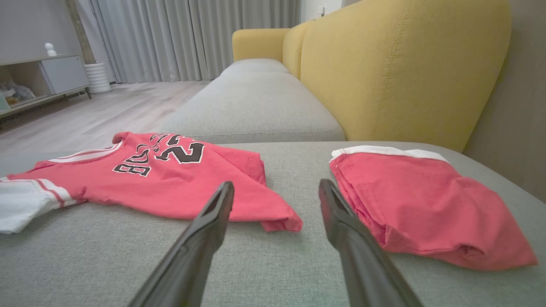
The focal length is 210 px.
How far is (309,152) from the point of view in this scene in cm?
37.1

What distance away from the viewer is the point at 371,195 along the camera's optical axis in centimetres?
21.2

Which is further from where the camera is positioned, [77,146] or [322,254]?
[77,146]

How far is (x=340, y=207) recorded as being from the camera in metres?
0.089

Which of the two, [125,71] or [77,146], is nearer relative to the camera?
[77,146]

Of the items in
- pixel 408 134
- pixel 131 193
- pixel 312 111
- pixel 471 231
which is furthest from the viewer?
pixel 312 111

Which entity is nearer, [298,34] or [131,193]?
[131,193]

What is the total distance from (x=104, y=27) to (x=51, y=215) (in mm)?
4092

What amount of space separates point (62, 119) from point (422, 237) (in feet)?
8.645

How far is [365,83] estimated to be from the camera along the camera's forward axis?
53.6cm

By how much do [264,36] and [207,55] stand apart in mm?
1259

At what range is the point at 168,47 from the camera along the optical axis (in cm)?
314.8

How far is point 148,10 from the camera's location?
2.892m

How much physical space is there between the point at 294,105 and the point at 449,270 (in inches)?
23.46

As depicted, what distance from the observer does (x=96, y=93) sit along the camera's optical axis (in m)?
2.650

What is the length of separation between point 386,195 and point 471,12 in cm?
49.0

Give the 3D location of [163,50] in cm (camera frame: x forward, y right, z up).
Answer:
(315.9, -168.2, 184.2)

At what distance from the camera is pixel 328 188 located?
0.097 meters

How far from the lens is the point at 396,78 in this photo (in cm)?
46.9

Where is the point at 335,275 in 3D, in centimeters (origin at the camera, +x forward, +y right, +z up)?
(17.3, 5.1, -8.7)

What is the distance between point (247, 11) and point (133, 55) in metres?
1.850

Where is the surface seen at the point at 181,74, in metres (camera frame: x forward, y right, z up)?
(3.346, -1.466, 1.545)

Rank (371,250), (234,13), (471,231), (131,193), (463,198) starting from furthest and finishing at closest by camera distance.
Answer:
1. (234,13)
2. (131,193)
3. (463,198)
4. (471,231)
5. (371,250)
